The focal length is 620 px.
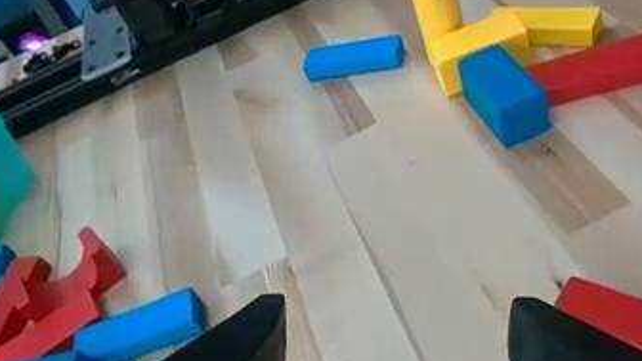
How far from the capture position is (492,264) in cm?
31.5

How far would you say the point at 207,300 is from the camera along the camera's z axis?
366 mm

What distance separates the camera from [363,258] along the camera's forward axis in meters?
0.347

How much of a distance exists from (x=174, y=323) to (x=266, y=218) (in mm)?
91

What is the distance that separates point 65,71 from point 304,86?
0.885 feet

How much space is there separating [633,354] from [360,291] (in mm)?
259

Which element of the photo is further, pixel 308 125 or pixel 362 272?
pixel 308 125

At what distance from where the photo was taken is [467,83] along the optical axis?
0.387m

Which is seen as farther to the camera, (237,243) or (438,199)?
(237,243)

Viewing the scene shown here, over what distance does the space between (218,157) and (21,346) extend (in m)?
0.182

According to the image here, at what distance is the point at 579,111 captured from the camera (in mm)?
369

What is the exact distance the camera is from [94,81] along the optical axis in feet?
1.925

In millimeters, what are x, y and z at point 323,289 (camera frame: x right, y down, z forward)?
(2, 61, 341)

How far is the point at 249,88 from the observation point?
518mm

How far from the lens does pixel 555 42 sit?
1.349 ft

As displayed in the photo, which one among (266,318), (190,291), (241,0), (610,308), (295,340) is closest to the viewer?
(266,318)

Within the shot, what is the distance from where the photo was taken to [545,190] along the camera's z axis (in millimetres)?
336

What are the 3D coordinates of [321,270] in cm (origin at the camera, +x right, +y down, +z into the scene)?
(0.1, 5.1, 35.2)

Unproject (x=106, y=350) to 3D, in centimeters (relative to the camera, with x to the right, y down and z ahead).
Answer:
(-12.0, 9.5, 34.4)

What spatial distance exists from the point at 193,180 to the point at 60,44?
358mm

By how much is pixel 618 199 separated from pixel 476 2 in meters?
0.233

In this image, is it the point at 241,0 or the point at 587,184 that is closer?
the point at 587,184

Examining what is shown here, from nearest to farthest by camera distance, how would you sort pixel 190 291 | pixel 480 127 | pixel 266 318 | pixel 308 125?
1. pixel 266 318
2. pixel 190 291
3. pixel 480 127
4. pixel 308 125
